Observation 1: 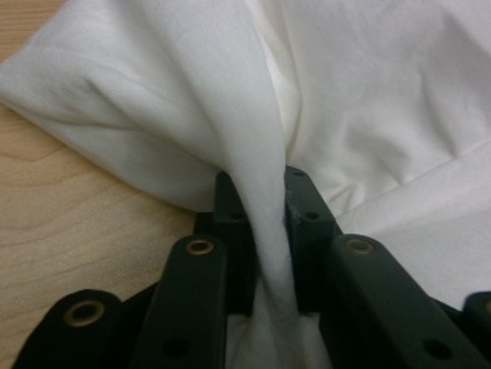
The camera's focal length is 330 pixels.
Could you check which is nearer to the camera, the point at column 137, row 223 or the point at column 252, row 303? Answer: point at column 252, row 303
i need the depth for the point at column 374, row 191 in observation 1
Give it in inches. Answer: 4.6
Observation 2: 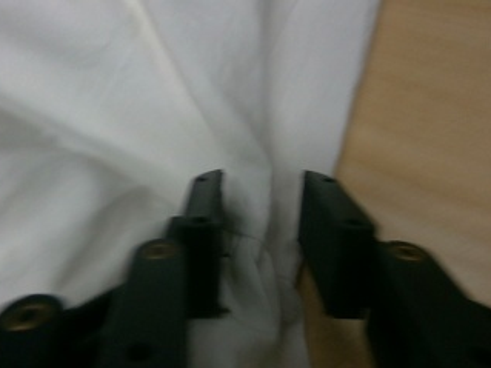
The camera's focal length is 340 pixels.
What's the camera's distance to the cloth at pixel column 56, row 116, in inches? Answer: 7.1
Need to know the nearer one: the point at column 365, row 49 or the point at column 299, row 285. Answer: point at column 299, row 285
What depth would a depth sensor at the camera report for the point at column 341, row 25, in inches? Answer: 7.0
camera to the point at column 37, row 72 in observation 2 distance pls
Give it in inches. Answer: 7.3
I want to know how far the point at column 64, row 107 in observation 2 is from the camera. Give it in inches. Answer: 7.1
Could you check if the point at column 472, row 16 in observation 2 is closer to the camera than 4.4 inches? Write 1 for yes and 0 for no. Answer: 0
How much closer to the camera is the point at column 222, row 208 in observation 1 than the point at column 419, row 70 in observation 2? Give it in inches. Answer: 2.9
